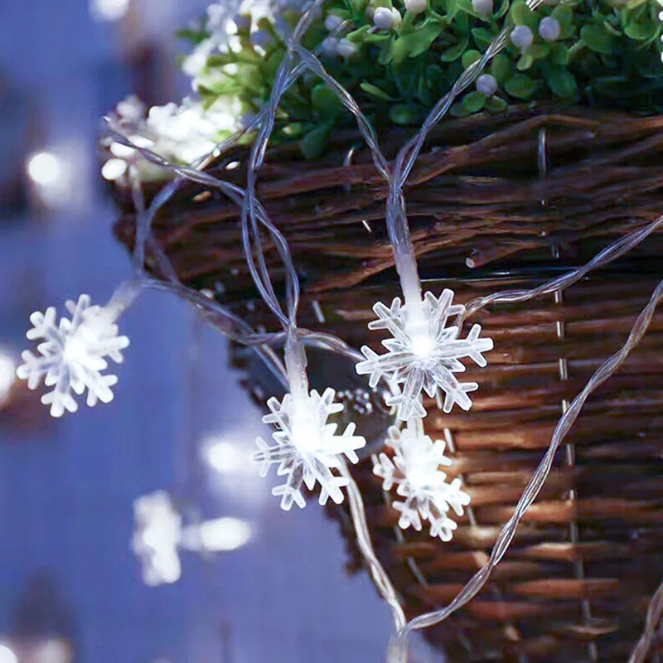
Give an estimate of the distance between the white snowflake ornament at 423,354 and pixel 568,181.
7.0 centimeters
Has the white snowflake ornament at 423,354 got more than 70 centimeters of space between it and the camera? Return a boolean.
False
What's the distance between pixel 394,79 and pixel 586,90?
6.4 centimeters
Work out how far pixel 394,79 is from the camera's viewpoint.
49.6 centimeters
